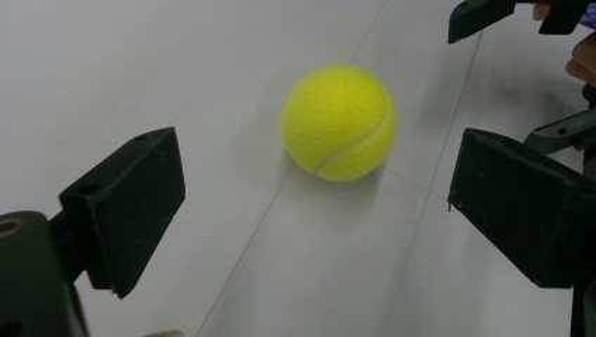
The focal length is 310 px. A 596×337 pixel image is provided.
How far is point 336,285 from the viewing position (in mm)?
179

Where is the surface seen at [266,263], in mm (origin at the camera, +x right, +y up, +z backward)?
(-19, -55, -178)

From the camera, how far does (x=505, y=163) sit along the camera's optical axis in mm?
74

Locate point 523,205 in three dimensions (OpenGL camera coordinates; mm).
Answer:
(52, -9, -70)

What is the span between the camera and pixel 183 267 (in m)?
0.170

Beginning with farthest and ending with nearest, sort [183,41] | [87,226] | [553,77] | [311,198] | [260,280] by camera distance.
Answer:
[553,77] > [183,41] > [311,198] > [260,280] > [87,226]

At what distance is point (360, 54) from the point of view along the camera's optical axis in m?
0.256

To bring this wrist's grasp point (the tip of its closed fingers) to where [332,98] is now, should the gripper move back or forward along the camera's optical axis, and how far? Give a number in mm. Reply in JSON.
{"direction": "forward", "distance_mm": 47}

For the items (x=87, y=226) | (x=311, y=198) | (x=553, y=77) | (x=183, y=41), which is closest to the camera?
(x=87, y=226)

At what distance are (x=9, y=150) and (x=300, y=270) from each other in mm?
187

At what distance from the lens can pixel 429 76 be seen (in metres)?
0.257

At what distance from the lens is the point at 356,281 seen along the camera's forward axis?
18.2cm

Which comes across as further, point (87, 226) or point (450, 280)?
point (450, 280)

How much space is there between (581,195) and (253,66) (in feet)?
0.699

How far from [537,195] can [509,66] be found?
272 millimetres

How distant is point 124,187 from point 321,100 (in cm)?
10.8

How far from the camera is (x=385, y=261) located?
18.9cm

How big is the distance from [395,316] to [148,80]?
8.79 inches

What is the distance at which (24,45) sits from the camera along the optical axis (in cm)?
21.1

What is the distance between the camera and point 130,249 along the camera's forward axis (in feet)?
0.231

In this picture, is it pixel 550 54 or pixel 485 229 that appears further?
pixel 550 54

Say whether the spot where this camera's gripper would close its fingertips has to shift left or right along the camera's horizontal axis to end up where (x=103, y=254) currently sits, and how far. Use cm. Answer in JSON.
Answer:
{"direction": "left", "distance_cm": 4.6}

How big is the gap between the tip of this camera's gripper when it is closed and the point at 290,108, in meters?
0.067

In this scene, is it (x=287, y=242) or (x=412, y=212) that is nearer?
(x=287, y=242)

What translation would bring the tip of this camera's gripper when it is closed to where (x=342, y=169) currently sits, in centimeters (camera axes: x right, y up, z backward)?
(1.9, -0.5, -5.7)

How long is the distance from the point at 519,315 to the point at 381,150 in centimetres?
13.8

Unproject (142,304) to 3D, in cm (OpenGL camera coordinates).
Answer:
(-8.2, -7.1, -16.0)
